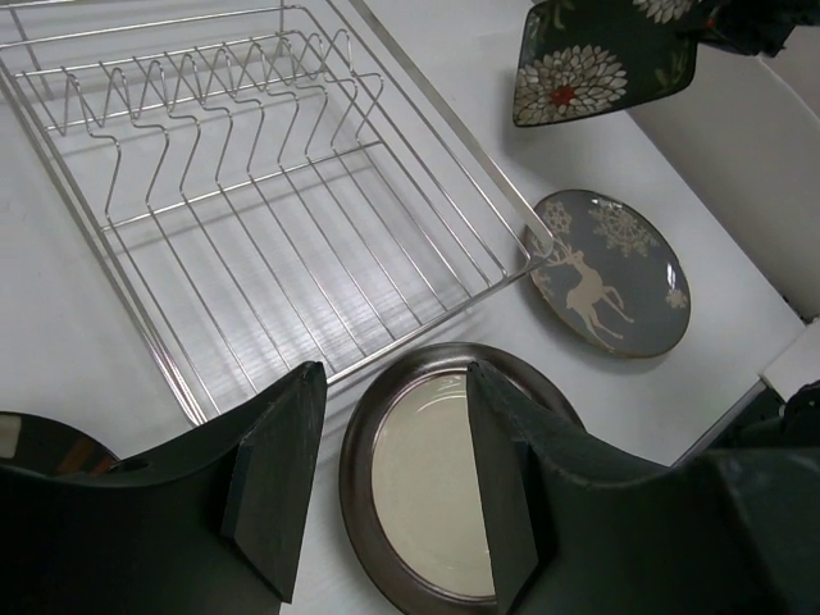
Question: from the fingertips, is the metal plate at (414, 596) under 20 inches away
Answer: Yes

Question: Should the hand be moved left or right to match up with the rack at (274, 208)?
Answer: It's left for the rack.

Question: After a 5.9 inches push forward along its pointing axis, is the end effector still shy of the rack?
Answer: Yes

